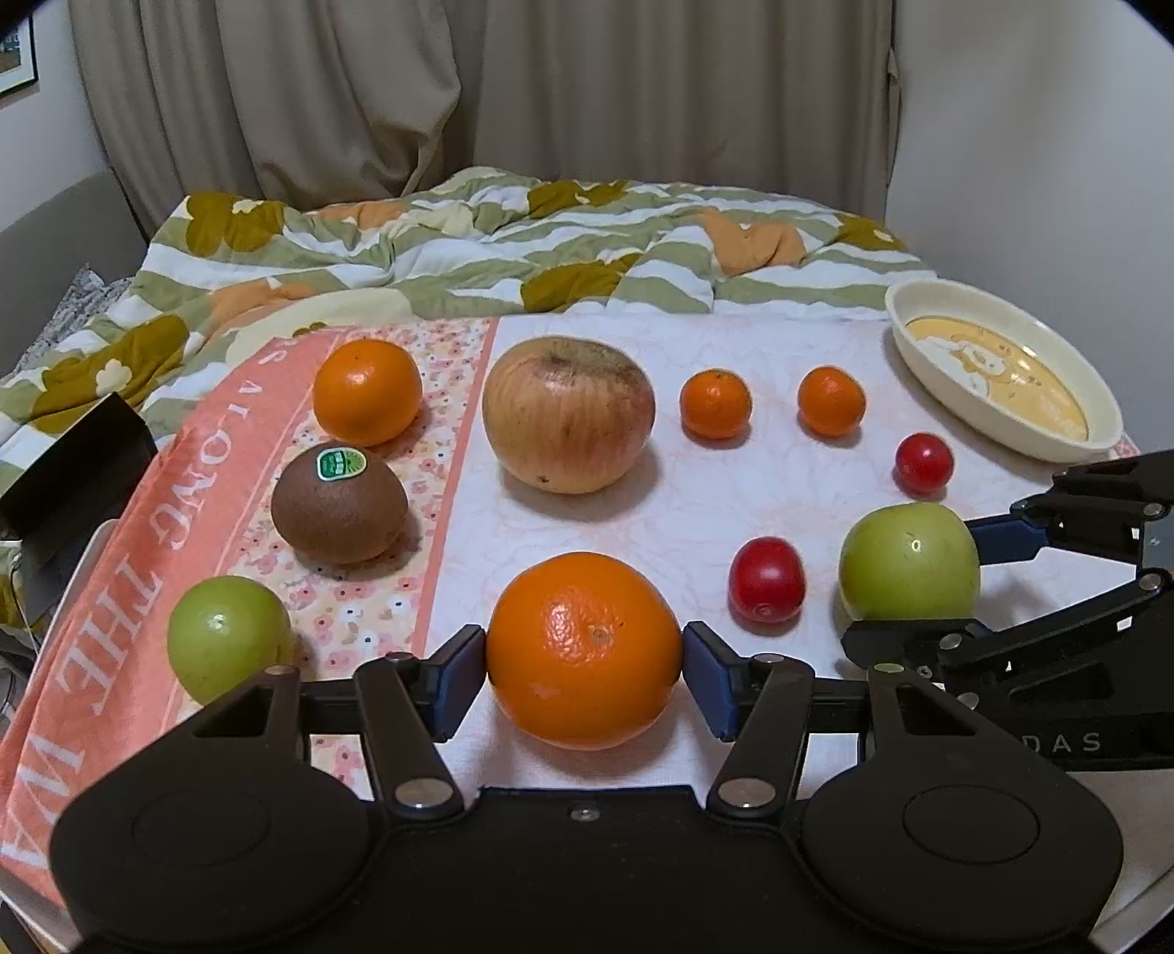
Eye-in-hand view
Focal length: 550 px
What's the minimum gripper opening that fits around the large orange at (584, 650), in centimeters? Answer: 5.1 cm.
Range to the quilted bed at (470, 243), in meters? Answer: 0.818 m.
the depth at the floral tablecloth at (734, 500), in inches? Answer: 9.5 in.
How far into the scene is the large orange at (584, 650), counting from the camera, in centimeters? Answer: 12.8 cm.
